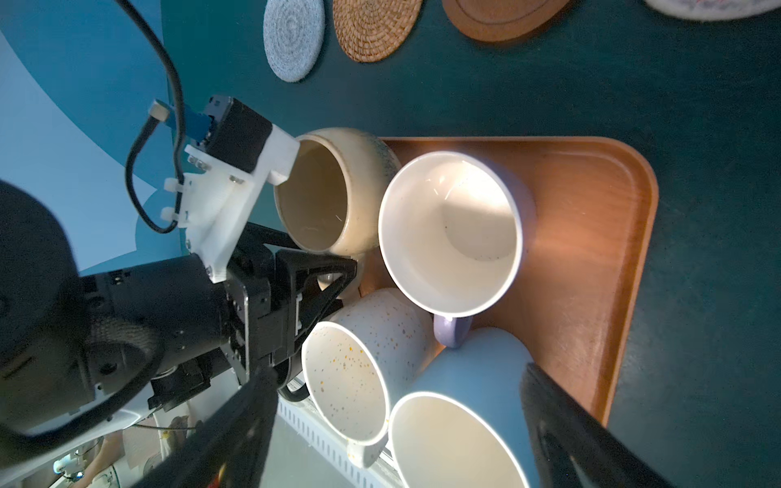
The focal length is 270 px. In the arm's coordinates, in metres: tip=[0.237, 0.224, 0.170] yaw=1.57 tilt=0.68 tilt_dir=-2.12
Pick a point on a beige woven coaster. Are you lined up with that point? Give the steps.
Beige woven coaster: at (372, 24)
Going straight down, the gripper lands at: (463, 306)
Offset right in the image ≈ -0.123 m
Offset up in the image ≈ 0.203 m
Image right, in the arm's axes = (cos(yaw), sin(yaw)) = (cos(1.57), sin(1.57)) = (0.001, 1.000)
Image up, in the arm's axes = (-sin(yaw), cos(yaw)) = (-1.000, 0.001)
Move = offset right × image right + offset up × image up = -0.123 × (0.001, 1.000) + 0.203 × (-1.000, 0.001) = (-0.203, -0.123) m
Goal = tip + move = (0.237, 0.224) + (-0.203, -0.123) = (0.034, 0.101) m
Distance to move = √((-0.203)² + (-0.123)²) = 0.237 m
Lined up (within 0.02 m)? 0.237 ≥ 0.02, so no
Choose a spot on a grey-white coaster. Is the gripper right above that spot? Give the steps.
Grey-white coaster: at (294, 19)
Going straight down, the gripper lands at: (463, 306)
Offset right in the image ≈ -0.235 m
Offset up in the image ≈ 0.239 m
Image right, in the arm's axes = (cos(yaw), sin(yaw)) = (cos(1.57), sin(1.57)) = (0.001, 1.000)
Image up, in the arm's axes = (-sin(yaw), cos(yaw)) = (-1.000, 0.001)
Move = offset right × image right + offset up × image up = -0.235 × (0.001, 1.000) + 0.239 × (-1.000, 0.001) = (-0.239, -0.235) m
Goal = tip + move = (0.237, 0.224) + (-0.239, -0.235) = (-0.002, -0.011) m
Distance to move = √((-0.239)² + (-0.235)²) = 0.335 m
Lined up (within 0.02 m)? 0.335 ≥ 0.02, so no
